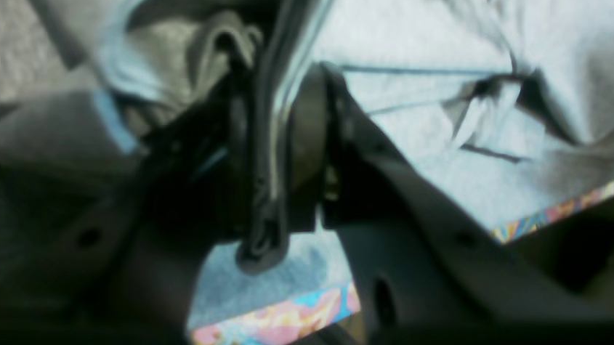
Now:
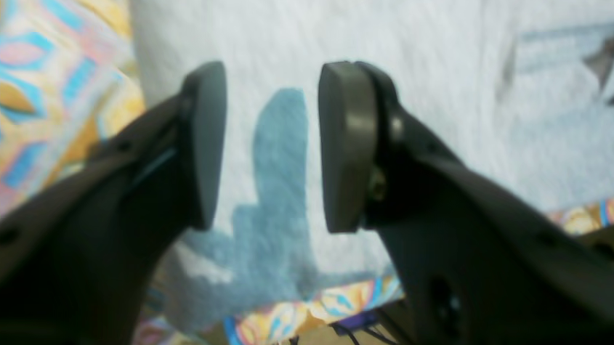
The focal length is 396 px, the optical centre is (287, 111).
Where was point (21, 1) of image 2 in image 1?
out of view
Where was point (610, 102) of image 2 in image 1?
[461, 147]
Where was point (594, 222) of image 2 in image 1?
hidden
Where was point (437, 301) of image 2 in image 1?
on the gripper
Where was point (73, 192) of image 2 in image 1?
on the gripper
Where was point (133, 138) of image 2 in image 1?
on the gripper
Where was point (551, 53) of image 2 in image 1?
[411, 95]
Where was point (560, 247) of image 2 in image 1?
on the gripper
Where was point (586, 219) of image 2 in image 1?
hidden
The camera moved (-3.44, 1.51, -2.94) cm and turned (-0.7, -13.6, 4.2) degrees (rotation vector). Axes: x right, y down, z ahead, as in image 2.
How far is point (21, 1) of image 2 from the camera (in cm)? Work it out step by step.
Match in image 1: out of view, so can't triangulate
Depth by eye ≈ 15.9 cm
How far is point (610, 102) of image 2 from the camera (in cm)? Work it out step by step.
Match in image 1: (461, 147)
Lens distortion: small
With the camera's turn undone = (461, 147) rotated by (0.7, 13.6, -4.2) degrees = (591, 129)
Shift in y = 129 - 102 = 27 px
Pixels from centre = 129 - 111 = 18 px
Depth = (focal length · move down - pixels from centre · move ahead) / shift = (396 · 1.51 - 18 · (-2.94)) / 27 = (597.96 - (-52.92)) / 27 = 650.88 / 27 = 24.1 cm
